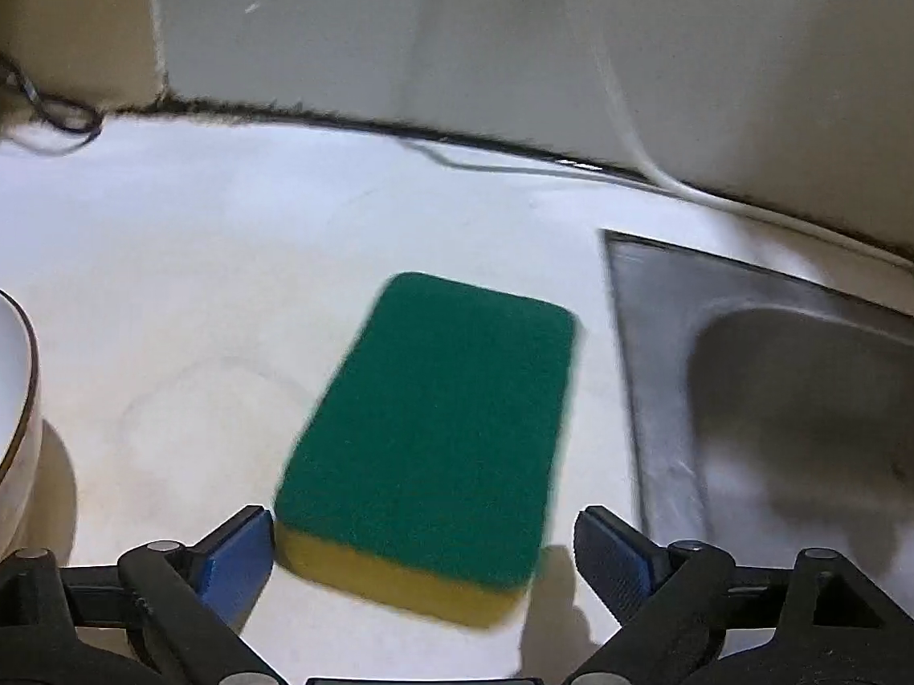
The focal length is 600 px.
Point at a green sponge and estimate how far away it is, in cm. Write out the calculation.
Position in the image: (422, 461)
Opposite edges: (312, 417), (552, 473)
Size in the image = √((552 − 312)² + (473 − 417)²) = 246 px
Actual size ≈ 6.3 cm
Depth = focal length × actual size ÷ size in the image = 600 × 6.3 ÷ 246 = 15.4 cm
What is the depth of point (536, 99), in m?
0.337
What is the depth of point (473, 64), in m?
0.328
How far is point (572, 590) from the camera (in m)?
0.163
